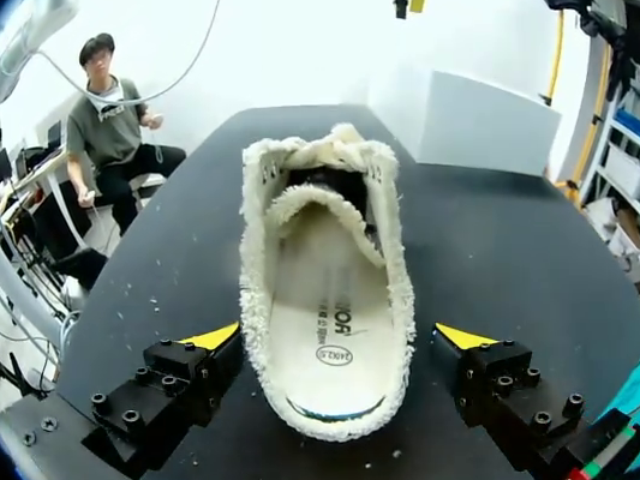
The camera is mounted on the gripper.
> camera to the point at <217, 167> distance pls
Roughly 344 mm
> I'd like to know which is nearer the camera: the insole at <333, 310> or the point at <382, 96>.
The insole at <333, 310>
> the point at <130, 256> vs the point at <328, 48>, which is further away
The point at <328, 48>
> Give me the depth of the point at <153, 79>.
Roughly 1158 mm
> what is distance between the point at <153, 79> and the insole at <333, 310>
Roughly 1881 mm
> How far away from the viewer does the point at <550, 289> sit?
Roughly 161 mm
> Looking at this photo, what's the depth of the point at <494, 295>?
Roughly 166 mm
